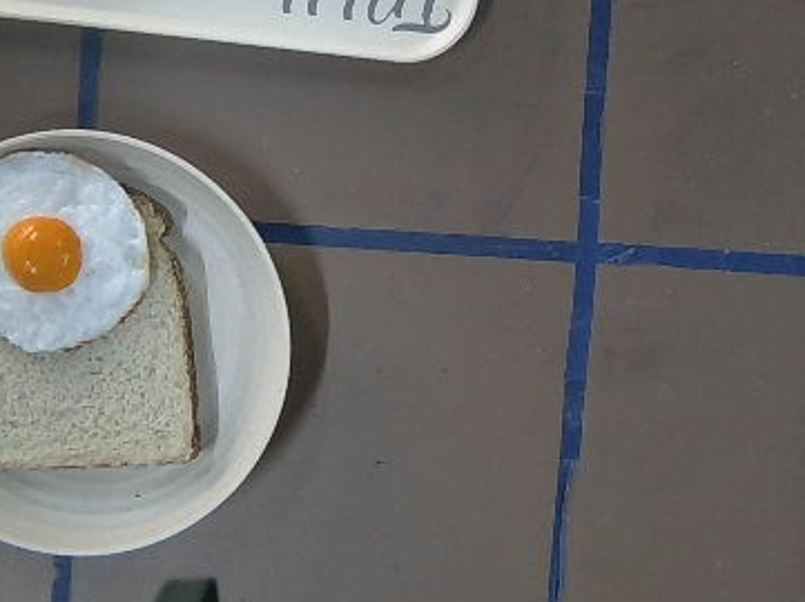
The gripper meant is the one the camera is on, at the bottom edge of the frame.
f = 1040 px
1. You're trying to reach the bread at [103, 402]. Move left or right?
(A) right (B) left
(B) left
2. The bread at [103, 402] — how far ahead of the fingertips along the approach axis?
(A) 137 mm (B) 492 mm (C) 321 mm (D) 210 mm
(C) 321 mm
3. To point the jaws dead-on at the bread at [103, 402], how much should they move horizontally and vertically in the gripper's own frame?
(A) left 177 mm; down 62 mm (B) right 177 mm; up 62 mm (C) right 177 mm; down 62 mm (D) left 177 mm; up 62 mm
(A) left 177 mm; down 62 mm
